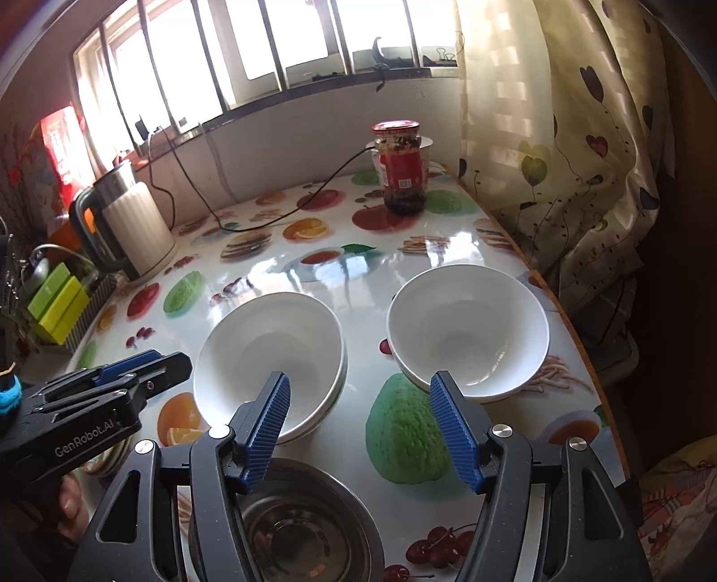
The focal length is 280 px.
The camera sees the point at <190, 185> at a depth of 54 cm.
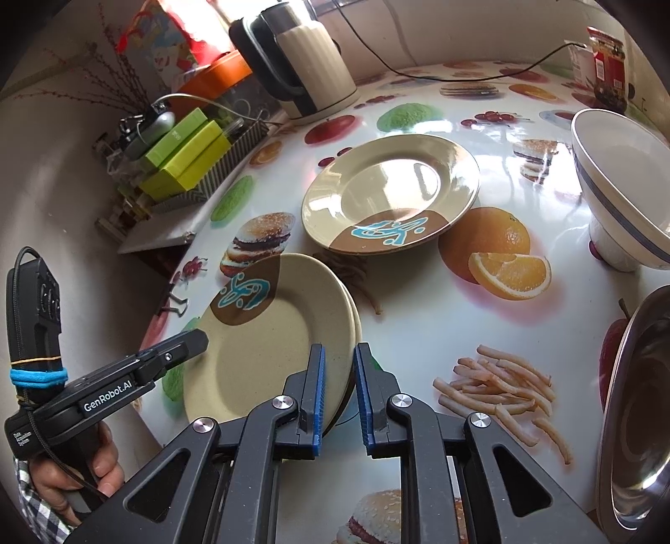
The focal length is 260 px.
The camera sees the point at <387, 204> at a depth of 19 cm.
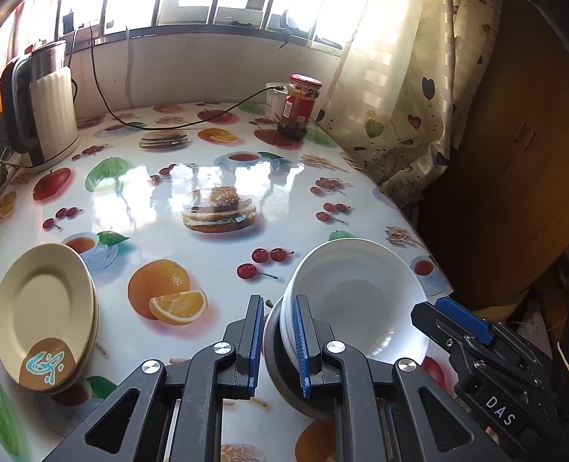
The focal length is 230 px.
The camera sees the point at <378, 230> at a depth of 33 cm.
